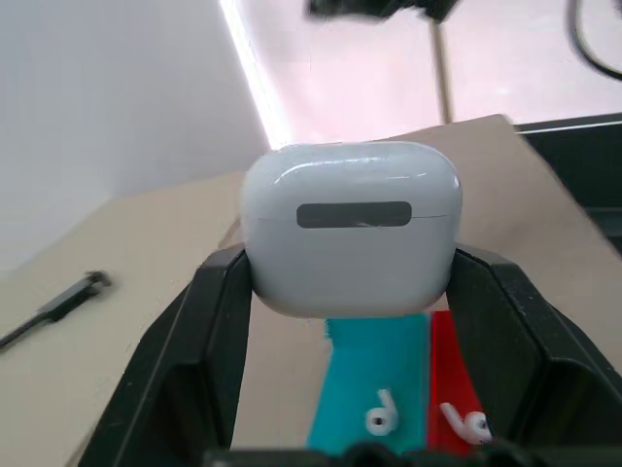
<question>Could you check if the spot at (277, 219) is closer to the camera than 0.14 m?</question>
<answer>Yes.</answer>
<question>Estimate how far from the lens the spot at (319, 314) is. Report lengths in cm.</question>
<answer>9.6 cm.</answer>
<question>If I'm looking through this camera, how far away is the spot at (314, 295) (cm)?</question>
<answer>9.3 cm.</answer>
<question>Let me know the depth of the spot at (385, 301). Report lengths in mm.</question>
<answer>93 mm.</answer>
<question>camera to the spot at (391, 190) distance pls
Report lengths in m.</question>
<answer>0.082 m.</answer>
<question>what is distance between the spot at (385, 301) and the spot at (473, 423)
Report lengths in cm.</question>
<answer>13.8 cm.</answer>
